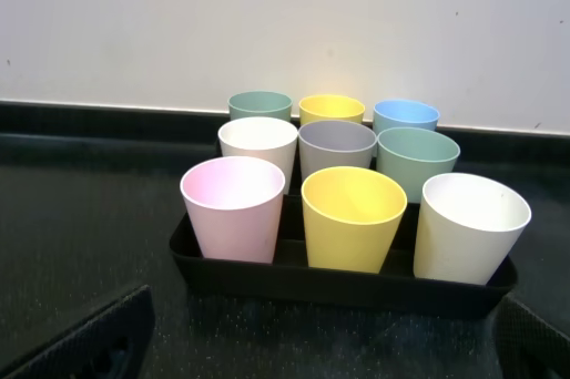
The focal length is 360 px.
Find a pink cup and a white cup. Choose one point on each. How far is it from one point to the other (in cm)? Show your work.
Pink cup: at (232, 184), depth ≈ 30.1 cm
White cup: at (476, 215), depth ≈ 28.9 cm
Offset in the image plane ≈ 20.0 cm
Depth offset = 30.1 - 28.9 = 1.2 cm
Total distance = √(offset in the image plane² + depth offset²) = √(20.0² + 1.2²) = 20.0 cm
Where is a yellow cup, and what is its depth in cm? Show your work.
Location: (353, 197)
Opposite edges: (347, 270), (356, 167)
Size in the image = √((356 - 347)² + (270 - 167)²) = 103 px
Physical size ≈ 8.5 cm
Depth = focal length × physical size / size in the image = 360 × 8.5 / 103 = 29.7 cm
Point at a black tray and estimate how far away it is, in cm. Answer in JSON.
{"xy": [284, 280], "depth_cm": 27.1}
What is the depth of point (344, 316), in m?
0.277
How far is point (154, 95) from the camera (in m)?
0.491
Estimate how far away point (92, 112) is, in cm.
49.5
